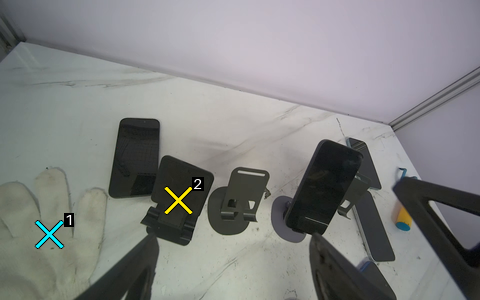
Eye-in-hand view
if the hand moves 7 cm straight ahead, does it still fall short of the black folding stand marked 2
Yes.
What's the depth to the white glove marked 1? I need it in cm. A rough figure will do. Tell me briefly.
It's about 22 cm away.
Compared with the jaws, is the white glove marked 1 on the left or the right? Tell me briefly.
Pretty sure it's left.
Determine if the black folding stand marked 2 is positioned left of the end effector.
Yes.
